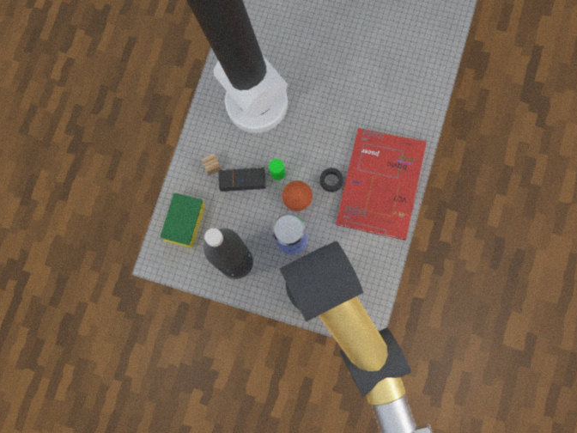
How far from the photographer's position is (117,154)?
7.465ft

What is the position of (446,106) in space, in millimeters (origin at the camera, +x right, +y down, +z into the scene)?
(353, -246, 1523)

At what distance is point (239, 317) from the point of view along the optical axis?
2134 mm

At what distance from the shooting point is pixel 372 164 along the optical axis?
4.883 feet

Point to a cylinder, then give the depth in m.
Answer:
(276,169), 1.452 m

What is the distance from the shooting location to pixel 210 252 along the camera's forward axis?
125.8cm

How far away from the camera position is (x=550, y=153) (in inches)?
86.15

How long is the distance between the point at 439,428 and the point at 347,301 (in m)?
1.131

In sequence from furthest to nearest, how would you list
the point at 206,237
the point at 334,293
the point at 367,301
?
the point at 367,301
the point at 206,237
the point at 334,293

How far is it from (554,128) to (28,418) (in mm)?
1910

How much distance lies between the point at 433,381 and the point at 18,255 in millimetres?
1394

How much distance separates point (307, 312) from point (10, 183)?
1604mm

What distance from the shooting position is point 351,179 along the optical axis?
1484mm

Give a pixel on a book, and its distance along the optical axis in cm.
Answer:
(381,184), 147.8 cm

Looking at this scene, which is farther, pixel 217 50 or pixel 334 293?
pixel 217 50

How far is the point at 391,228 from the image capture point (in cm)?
145.6

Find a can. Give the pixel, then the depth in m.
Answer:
[289,234], 1.358 m

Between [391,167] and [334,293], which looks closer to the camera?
[334,293]

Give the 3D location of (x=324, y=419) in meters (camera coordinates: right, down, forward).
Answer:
(0.110, 0.615, 2.054)

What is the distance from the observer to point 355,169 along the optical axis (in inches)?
58.58
